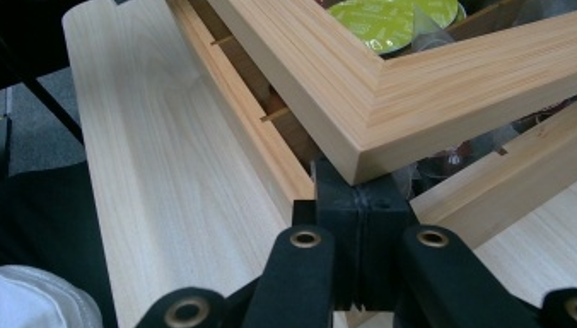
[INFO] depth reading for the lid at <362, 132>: 80 mm
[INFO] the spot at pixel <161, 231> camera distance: 232 mm
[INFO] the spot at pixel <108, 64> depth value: 345 mm
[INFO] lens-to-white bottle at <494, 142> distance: not in view
